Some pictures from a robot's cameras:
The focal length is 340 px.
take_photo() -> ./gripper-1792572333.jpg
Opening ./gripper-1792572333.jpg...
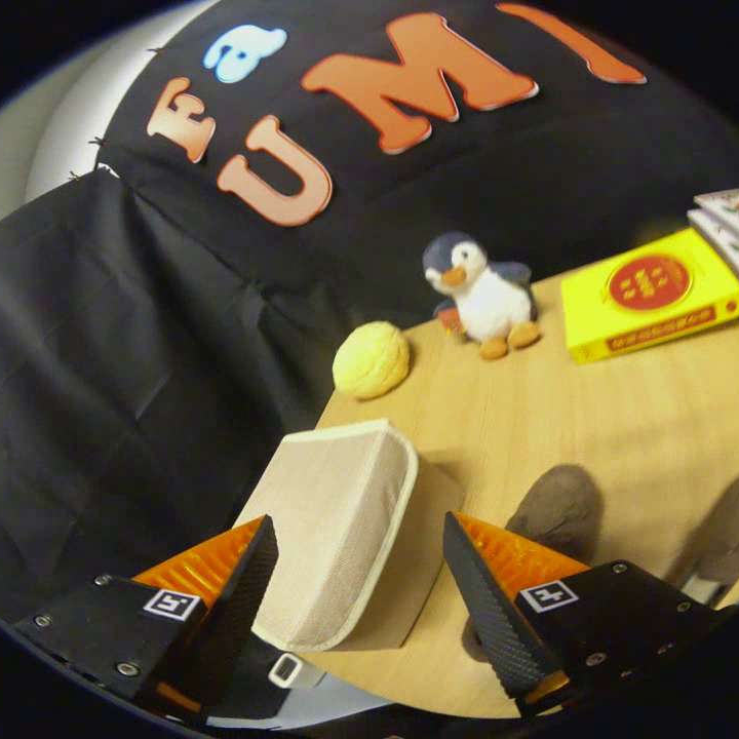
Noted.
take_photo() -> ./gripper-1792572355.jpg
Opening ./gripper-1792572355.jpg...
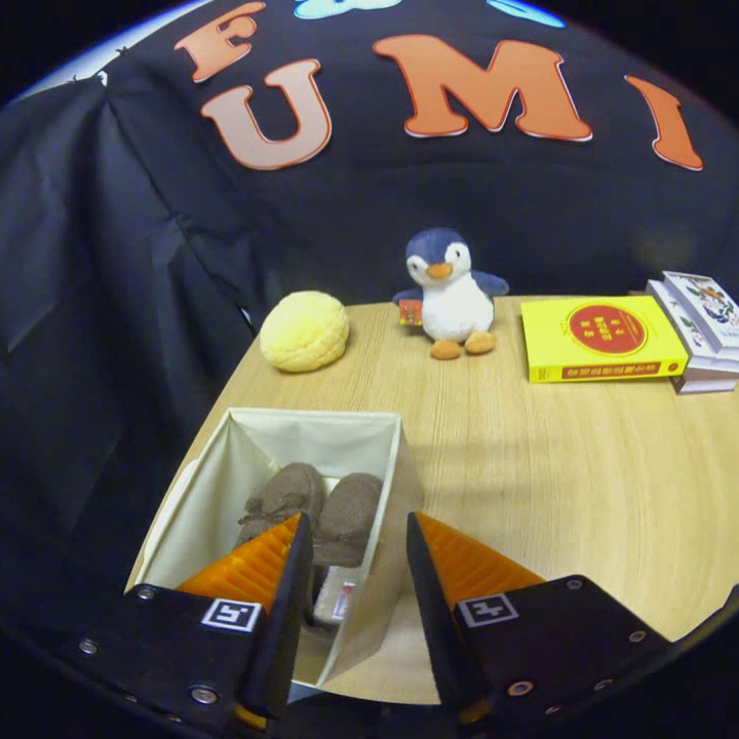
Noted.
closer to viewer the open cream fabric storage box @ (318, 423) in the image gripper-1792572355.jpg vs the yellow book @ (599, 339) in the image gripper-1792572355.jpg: The open cream fabric storage box.
